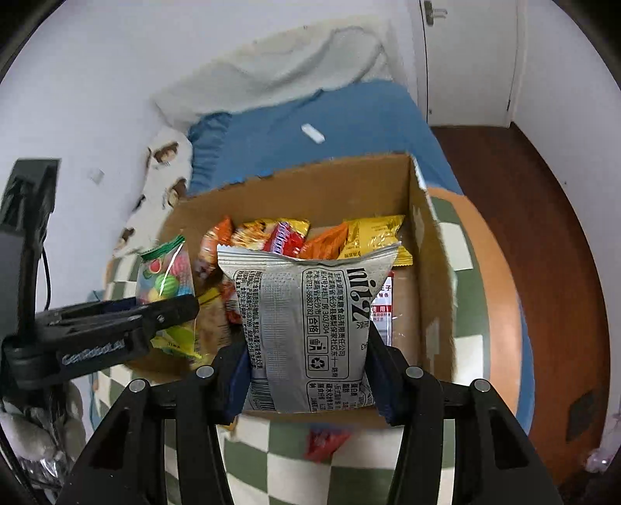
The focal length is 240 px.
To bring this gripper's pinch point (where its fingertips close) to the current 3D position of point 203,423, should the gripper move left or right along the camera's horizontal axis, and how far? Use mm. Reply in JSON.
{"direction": "left", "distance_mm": 31}

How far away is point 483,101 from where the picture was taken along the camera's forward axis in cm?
107.4

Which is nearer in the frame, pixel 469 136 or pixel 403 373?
pixel 403 373

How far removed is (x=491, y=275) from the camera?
20.5 centimetres

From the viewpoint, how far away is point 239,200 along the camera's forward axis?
32.0 centimetres

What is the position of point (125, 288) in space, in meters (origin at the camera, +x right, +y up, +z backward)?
(-0.396, -0.059, -0.406)

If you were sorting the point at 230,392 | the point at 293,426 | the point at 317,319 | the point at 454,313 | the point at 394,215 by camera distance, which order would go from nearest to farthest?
the point at 230,392, the point at 317,319, the point at 454,313, the point at 293,426, the point at 394,215

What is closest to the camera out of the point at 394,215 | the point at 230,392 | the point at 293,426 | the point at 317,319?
the point at 230,392

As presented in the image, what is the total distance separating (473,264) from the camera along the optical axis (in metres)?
0.222

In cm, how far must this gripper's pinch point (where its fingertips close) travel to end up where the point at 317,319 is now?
3.8

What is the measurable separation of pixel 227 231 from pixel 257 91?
1.242 metres

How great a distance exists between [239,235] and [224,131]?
1103 mm

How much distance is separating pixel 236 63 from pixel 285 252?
131.4cm

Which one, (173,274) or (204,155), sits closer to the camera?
(173,274)

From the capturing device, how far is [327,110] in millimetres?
967

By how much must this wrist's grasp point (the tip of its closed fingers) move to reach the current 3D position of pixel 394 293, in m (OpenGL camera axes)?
(0.093, 0.001, -0.125)

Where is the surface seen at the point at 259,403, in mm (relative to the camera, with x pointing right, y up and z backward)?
(-23, -66, -97)

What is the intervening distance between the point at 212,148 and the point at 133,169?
463 mm

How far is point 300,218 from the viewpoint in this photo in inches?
13.25

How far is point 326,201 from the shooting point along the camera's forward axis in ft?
1.008

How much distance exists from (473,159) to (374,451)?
1.606m

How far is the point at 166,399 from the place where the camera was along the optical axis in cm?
6.1

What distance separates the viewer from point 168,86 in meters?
0.990

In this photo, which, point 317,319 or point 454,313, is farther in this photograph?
point 454,313

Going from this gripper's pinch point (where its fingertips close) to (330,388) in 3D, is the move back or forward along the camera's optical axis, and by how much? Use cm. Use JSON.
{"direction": "back", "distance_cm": 3.4}

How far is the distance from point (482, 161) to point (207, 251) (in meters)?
1.608

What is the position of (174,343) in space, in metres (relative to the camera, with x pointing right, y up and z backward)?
(-0.102, -0.062, -0.154)
